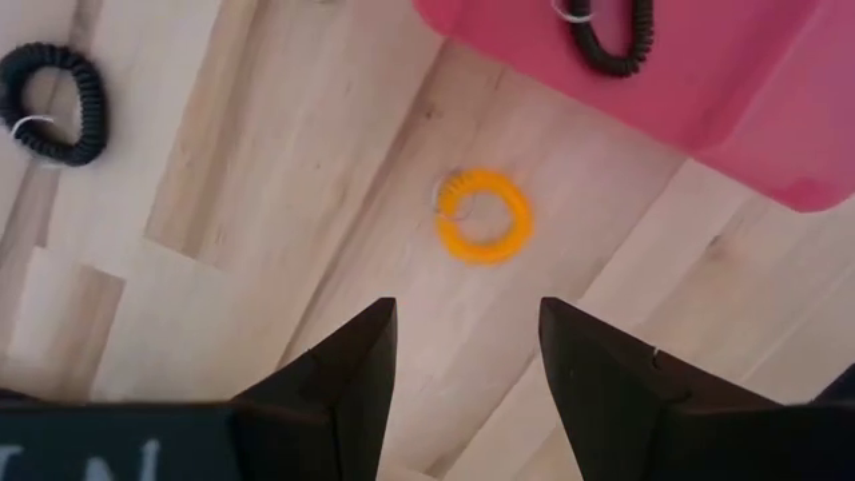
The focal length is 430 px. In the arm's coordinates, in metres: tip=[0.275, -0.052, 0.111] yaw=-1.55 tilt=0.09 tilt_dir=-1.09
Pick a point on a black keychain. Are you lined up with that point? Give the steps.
Black keychain: pixel (55, 103)
Going straight down, the gripper lands at: (433, 209)
Error right in the picture ≈ -0.175 m
Error up in the picture ≈ 0.054 m
Picture right, in the arm's axes = (cos(yaw), sin(yaw)) = (cos(-1.55), sin(-1.55)) = (0.021, -1.000)
Picture up, in the arm's axes = (-sin(yaw), cos(yaw)) = (1.000, 0.021)
Move = error right · picture right + error up · picture up = -0.175 · (0.021, -1.000) + 0.054 · (1.000, 0.021) = (0.050, 0.176) m
Target = tip + move = (0.275, -0.052) + (0.050, 0.176) = (0.325, 0.124) m
Distance to move = √(0.050² + 0.176²) = 0.183 m
Lined up (within 0.02 m)? 0.183 ≥ 0.02, so no
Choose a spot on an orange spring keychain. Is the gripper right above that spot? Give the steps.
Orange spring keychain: pixel (486, 218)
Going straight down, the gripper lands at: (433, 209)
Error right in the picture ≈ 0.029 m
Error up in the picture ≈ -0.006 m
Picture right, in the arm's axes = (cos(yaw), sin(yaw)) = (cos(-1.55), sin(-1.55)) = (0.021, -1.000)
Picture up, in the arm's axes = (-sin(yaw), cos(yaw)) = (1.000, 0.021)
Move = error right · picture right + error up · picture up = 0.029 · (0.021, -1.000) + (-0.006) · (1.000, 0.021) = (-0.005, -0.029) m
Target = tip + move = (0.275, -0.052) + (-0.005, -0.029) = (0.270, -0.081) m
Distance to move = √((-0.005)² + (-0.029)²) = 0.029 m
Lined up (within 0.02 m)? 0.029 ≥ 0.02, so no
